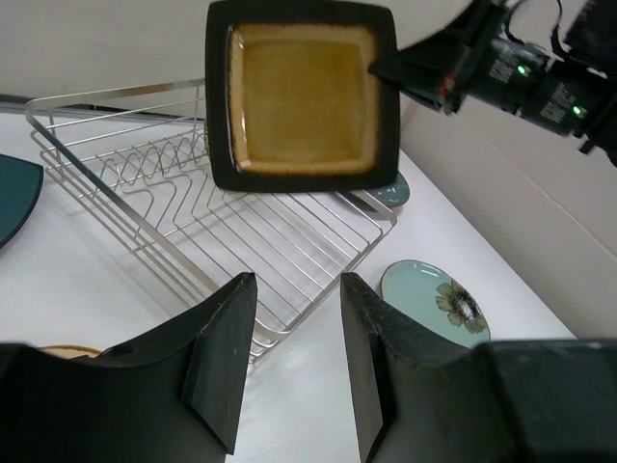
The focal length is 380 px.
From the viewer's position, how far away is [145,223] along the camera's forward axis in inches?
14.94

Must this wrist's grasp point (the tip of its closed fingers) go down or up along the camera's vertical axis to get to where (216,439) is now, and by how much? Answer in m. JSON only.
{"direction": "down", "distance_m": 0.031}

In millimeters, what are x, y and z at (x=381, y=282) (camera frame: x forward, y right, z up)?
(593, 110, -71)

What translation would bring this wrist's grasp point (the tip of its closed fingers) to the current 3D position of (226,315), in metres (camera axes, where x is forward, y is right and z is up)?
(-0.051, -0.016, -0.004)

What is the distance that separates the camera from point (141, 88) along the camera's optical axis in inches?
21.62

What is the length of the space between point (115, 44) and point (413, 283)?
613 millimetres

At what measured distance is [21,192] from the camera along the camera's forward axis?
1.447 feet

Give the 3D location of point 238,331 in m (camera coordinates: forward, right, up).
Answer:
(0.114, -0.022, -0.029)

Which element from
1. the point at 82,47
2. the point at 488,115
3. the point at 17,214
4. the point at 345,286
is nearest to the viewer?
the point at 345,286

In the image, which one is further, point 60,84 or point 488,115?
point 488,115

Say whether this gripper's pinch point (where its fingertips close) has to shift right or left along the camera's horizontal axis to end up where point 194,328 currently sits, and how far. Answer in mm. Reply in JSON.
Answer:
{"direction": "left", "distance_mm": 22}

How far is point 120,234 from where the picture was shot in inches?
18.87

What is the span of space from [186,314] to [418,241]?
0.693 m

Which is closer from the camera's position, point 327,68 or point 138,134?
point 327,68

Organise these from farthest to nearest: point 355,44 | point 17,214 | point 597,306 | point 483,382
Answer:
point 597,306 → point 17,214 → point 355,44 → point 483,382

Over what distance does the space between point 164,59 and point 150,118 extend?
105mm

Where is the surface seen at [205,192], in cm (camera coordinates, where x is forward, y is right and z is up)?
(59.9, -16.8, 7.0)

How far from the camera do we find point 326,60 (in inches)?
15.26

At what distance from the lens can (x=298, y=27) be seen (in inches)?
14.77

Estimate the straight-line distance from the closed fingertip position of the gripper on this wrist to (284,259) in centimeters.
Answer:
41.9

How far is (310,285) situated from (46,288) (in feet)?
1.053

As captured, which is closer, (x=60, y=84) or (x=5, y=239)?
(x=5, y=239)

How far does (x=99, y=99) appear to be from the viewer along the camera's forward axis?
51.8cm

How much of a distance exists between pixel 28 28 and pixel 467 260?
82.9cm

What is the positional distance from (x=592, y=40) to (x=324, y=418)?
0.435 m

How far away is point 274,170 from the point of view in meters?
0.381

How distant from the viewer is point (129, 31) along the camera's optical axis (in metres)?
0.582
